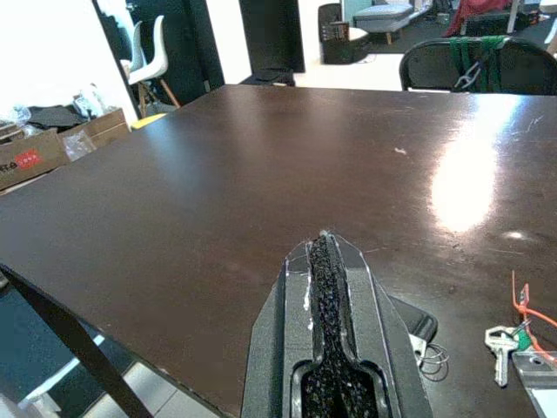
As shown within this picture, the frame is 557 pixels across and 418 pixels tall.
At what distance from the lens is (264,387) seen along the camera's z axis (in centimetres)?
6.3

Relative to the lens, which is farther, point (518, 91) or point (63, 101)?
point (63, 101)

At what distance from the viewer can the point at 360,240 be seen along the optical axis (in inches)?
14.20

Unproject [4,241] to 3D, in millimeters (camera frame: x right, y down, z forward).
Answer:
(-369, 45, 468)

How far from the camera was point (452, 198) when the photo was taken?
39.3 cm

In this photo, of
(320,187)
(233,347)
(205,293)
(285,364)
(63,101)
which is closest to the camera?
(285,364)

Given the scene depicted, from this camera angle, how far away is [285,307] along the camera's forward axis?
0.077 m

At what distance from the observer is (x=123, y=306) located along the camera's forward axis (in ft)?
1.111

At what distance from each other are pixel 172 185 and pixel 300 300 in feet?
1.569

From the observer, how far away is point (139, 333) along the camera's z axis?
1.010 feet

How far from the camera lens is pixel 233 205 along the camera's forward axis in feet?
1.485

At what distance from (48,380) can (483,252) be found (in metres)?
1.190

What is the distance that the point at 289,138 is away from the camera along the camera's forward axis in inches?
23.54

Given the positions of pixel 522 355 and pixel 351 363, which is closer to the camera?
pixel 351 363

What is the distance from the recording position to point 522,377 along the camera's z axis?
8.93 inches

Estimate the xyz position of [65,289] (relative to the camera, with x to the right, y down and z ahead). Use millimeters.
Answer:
(-228, 86, 371)

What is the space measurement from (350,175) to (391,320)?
0.406m

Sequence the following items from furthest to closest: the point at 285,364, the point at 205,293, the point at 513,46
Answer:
the point at 513,46, the point at 205,293, the point at 285,364

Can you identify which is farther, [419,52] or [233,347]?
[419,52]

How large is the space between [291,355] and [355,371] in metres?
0.012

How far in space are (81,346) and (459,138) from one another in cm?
82.1

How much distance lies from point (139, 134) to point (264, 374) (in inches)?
29.69

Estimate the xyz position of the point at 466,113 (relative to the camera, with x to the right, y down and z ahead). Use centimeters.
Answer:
(30.0, -15.3, 56.9)
